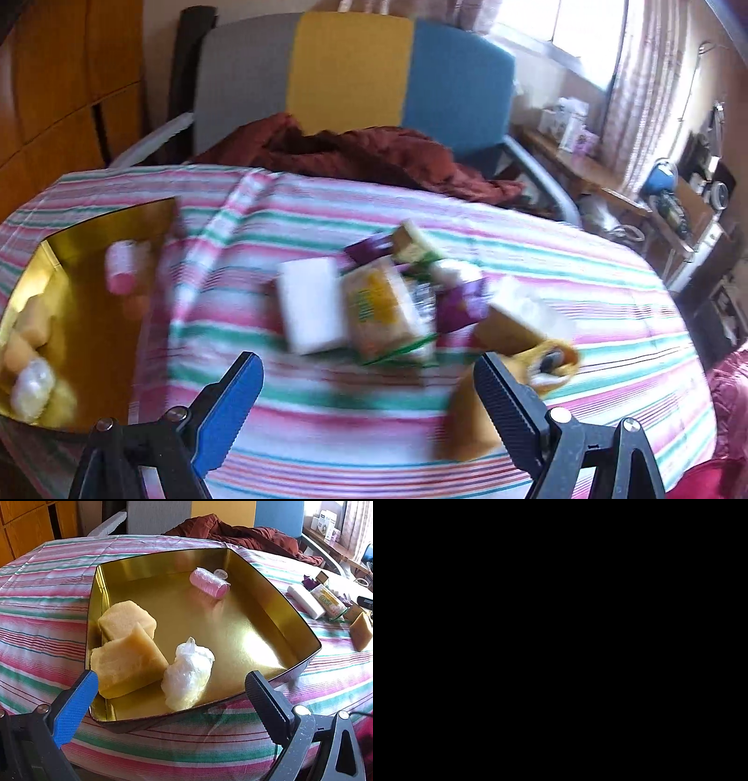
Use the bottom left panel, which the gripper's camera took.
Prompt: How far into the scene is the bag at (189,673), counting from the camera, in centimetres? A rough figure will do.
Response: Around 16 cm.

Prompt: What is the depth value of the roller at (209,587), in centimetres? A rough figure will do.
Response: That's 29 cm.

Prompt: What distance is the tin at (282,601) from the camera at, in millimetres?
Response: It's about 235 mm away.

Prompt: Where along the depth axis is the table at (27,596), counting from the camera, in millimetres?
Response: 321 mm or so.

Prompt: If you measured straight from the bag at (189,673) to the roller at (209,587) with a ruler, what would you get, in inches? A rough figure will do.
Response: Somewhere around 7 in.

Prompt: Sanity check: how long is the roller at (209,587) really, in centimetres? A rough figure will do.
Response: 7 cm or so.

